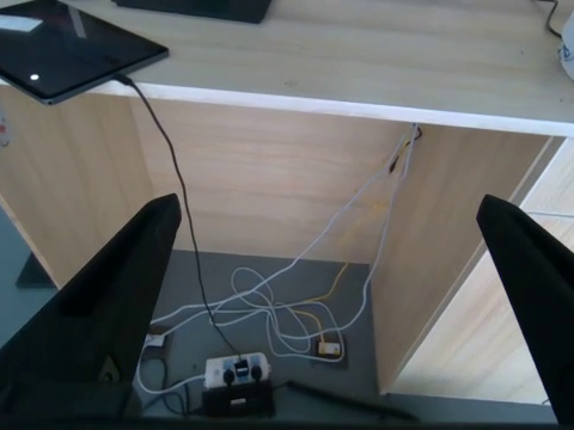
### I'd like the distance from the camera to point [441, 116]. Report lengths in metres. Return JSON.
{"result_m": 0.440}

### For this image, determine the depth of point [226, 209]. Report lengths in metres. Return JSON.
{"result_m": 1.292}

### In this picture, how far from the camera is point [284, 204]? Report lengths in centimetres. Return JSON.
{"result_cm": 125.4}

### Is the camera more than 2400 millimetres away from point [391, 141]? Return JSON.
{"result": false}

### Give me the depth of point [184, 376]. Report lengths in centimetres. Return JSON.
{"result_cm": 119.7}

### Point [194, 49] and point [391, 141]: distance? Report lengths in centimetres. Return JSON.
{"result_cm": 66.8}

